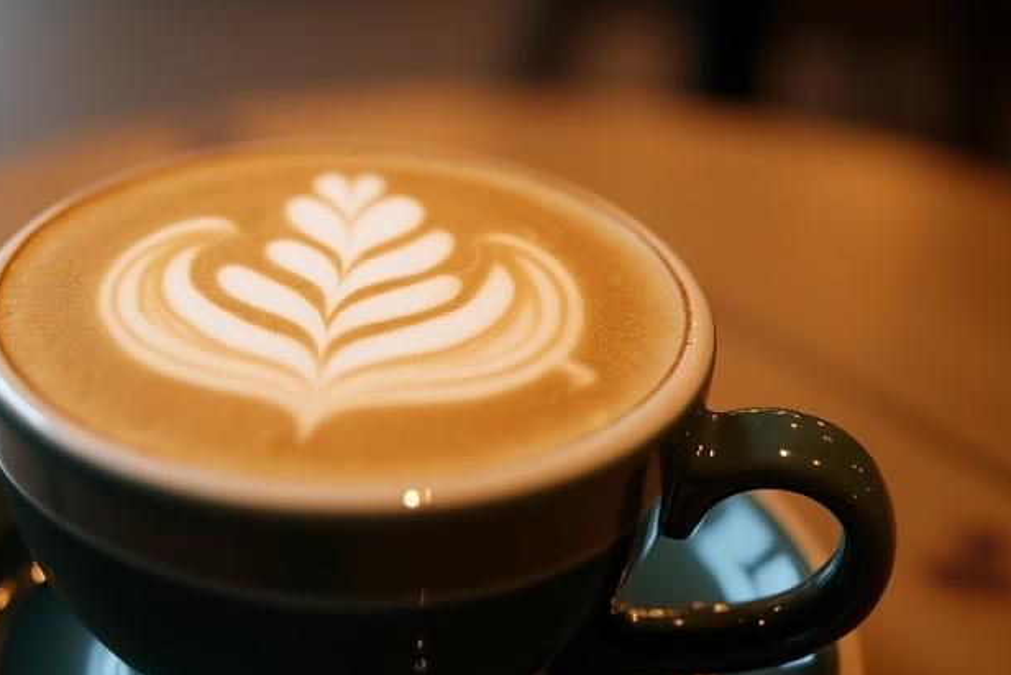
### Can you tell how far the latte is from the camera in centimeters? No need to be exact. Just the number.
33

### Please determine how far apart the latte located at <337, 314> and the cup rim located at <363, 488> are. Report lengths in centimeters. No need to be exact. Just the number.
5

